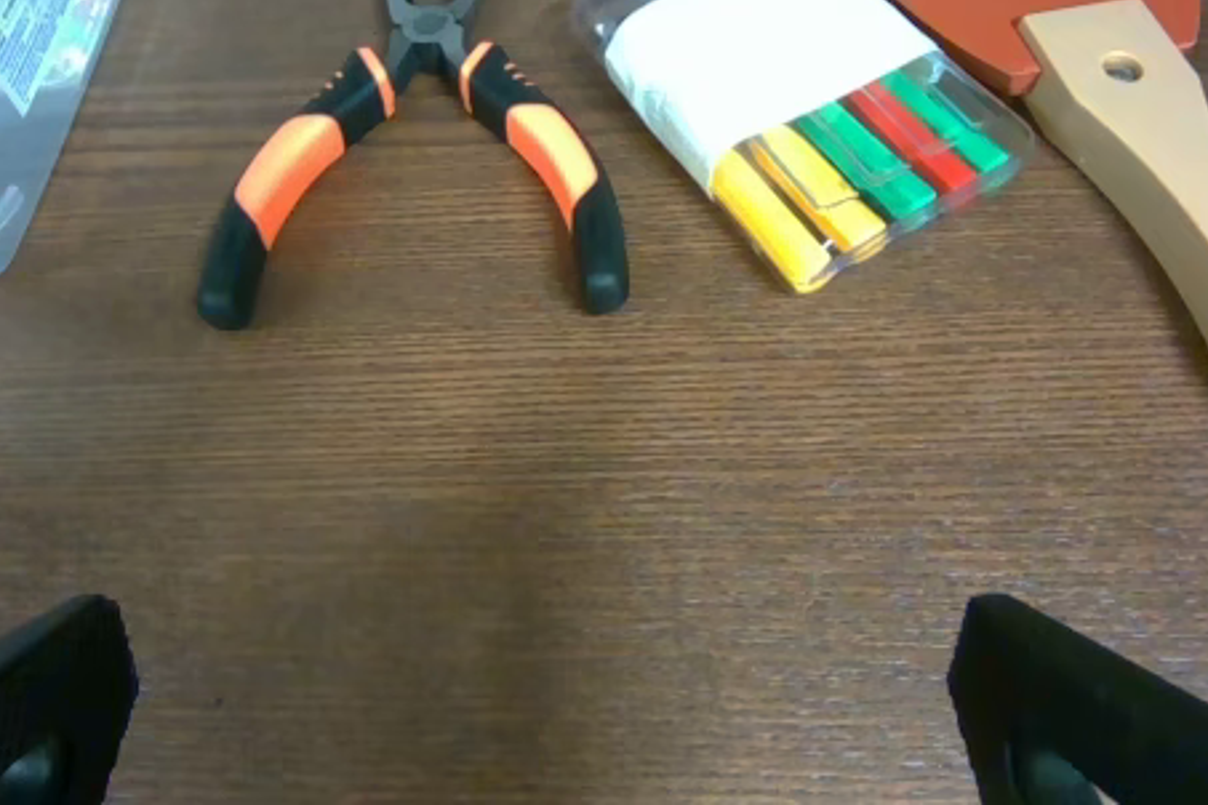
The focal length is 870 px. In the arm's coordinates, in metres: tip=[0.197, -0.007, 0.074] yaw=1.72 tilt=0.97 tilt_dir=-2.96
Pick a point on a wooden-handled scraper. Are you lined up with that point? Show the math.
Wooden-handled scraper: at (1140, 113)
Spot straight below the gripper: (554, 730)
Error right in the picture ≈ 0.154 m
Error up in the picture ≈ 0.143 m
Picture right, in the arm's axes = (cos(yaw), sin(yaw)) = (cos(1.72), sin(1.72)) = (-0.149, 0.989)
Picture up, in the arm's axes = (-sin(yaw), cos(yaw)) = (-0.989, -0.149)
Move = error right × picture right + error up × picture up = 0.154 × (-0.149, 0.989) + 0.143 × (-0.989, -0.149) = (-0.164, 0.131) m
Goal = tip + move = (0.197, -0.007) + (-0.164, 0.131) = (0.033, 0.124) m
Length of the move = √((-0.164)² + 0.131²) = 0.210 m
Lined up (within 0.02 m)? 0.210 ≥ 0.02, so no
